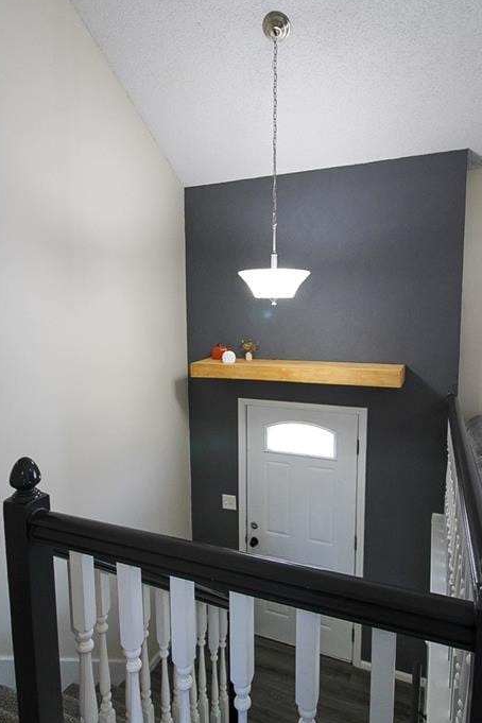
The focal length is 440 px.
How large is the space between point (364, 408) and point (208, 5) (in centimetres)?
278

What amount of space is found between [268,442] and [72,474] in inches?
66.3

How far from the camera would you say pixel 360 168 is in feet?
10.9

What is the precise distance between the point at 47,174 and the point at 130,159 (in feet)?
2.65

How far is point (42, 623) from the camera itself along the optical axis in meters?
1.10

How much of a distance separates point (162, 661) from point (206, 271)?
294 centimetres

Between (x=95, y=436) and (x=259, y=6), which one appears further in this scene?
(x=95, y=436)

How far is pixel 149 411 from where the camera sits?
11.4 ft

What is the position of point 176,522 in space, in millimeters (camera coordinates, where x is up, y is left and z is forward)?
(-1429, 568, 3927)

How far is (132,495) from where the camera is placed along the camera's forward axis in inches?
130

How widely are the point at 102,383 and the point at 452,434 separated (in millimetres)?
2131

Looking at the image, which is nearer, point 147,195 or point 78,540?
point 78,540

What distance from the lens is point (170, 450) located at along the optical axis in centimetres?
380

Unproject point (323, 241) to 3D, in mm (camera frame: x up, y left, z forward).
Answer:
(942, -647, 3469)

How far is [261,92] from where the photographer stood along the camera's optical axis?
2.83m

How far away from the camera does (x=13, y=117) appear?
226cm

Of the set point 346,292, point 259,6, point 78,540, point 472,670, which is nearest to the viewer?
point 472,670

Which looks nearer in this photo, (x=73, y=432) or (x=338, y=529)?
(x=73, y=432)

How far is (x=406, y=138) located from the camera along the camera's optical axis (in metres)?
3.00

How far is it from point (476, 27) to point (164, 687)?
11.7 ft

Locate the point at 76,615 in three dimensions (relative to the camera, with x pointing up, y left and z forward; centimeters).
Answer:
(-63, 41, 111)

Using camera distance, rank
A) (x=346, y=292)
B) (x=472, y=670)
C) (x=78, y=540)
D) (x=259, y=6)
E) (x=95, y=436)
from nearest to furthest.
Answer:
(x=472, y=670) → (x=78, y=540) → (x=259, y=6) → (x=95, y=436) → (x=346, y=292)

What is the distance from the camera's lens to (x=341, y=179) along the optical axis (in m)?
3.38
